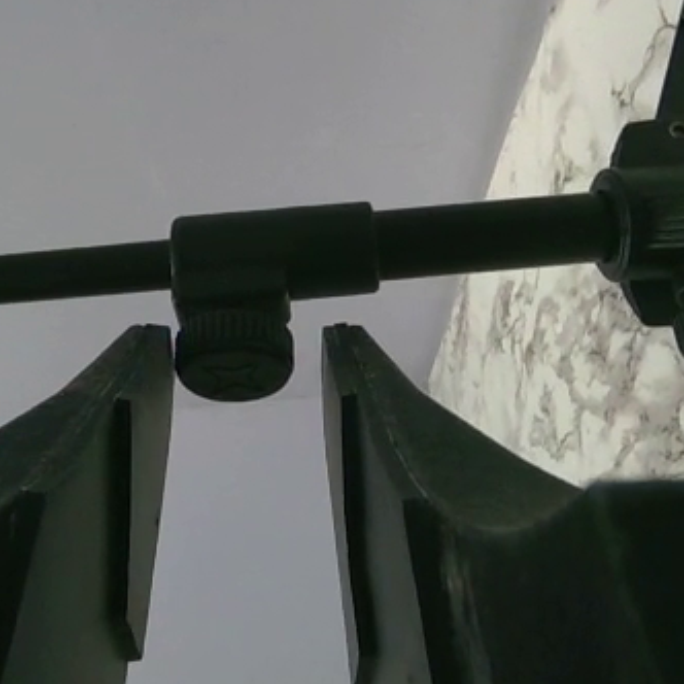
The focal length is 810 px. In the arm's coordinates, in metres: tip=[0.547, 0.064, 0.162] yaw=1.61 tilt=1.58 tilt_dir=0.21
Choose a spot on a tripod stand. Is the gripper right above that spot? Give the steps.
Tripod stand: pixel (680, 229)
Going straight down, the gripper lands at: (248, 342)
Error right in the image ≈ -0.007 m (measured parallel to the ground, though from here the point appears right of the landing spot)
Error up in the image ≈ -0.017 m (measured parallel to the ground, though from here the point appears above the landing spot)
Image right, in the arm's axes = (cos(yaw), sin(yaw)) = (cos(1.61), sin(1.61)) = (-0.039, 0.999)
Image up, in the arm's axes = (-sin(yaw), cos(yaw)) = (-0.999, -0.039)
Move = error right × image right + error up × image up = -0.007 × (-0.039, 0.999) + (-0.017) × (-0.999, -0.039) = (0.017, -0.006) m
Target = tip + move = (0.547, 0.064) + (0.017, -0.006) = (0.564, 0.058) m
Length of the move = √(0.017² + (-0.006)²) = 0.018 m
Lined up (within 0.02 m)? 0.018 < 0.02, so yes
